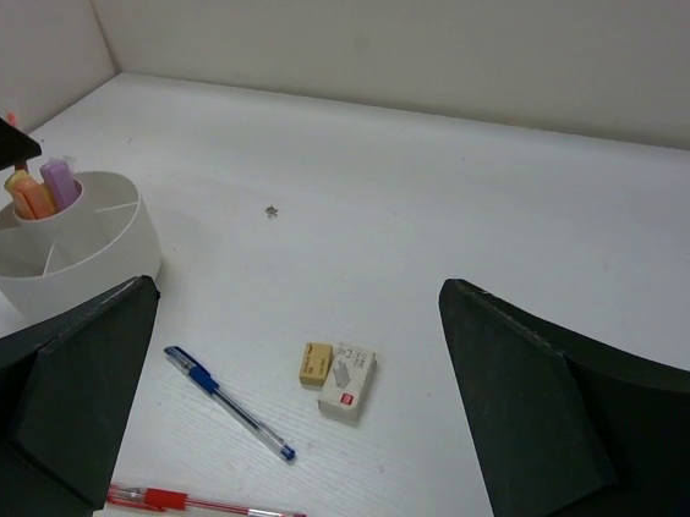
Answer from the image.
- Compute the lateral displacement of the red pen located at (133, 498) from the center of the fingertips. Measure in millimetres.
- 112 millimetres to the left, approximately.
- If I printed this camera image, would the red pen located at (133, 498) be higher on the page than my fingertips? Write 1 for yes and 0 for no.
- 0.
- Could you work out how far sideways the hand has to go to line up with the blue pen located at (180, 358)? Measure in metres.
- 0.098 metres to the left, more or less.
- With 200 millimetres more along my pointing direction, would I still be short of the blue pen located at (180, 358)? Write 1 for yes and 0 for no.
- 0
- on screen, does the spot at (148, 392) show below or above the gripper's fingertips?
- The spot at (148, 392) appears below the gripper's fingertips in the photo.
